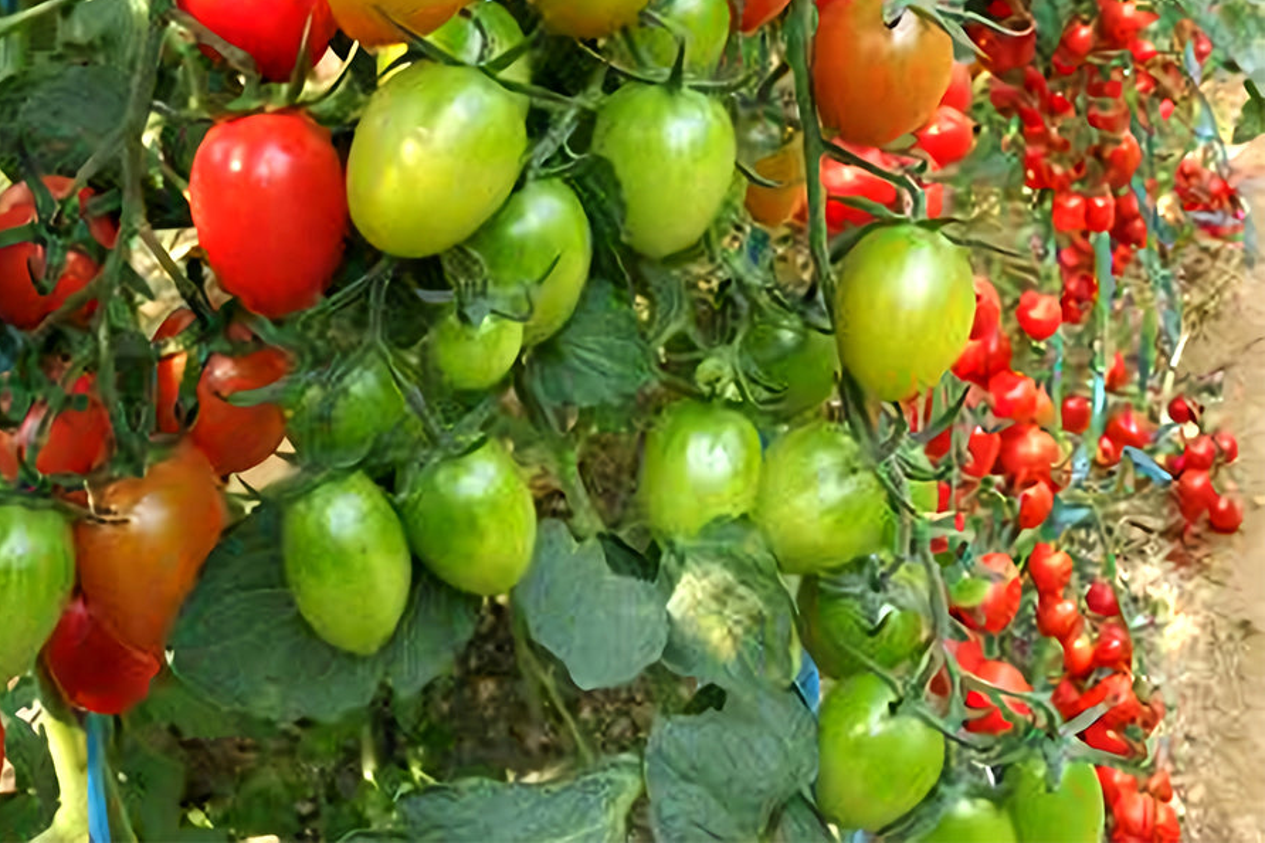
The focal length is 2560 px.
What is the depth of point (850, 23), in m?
0.559
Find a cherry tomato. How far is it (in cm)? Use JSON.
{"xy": [151, 545], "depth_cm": 52.9}
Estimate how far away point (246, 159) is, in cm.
50.5
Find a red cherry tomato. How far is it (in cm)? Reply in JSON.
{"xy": [270, 209], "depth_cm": 50.5}
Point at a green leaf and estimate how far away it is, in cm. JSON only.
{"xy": [590, 610], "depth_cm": 50.8}
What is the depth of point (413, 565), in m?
0.517
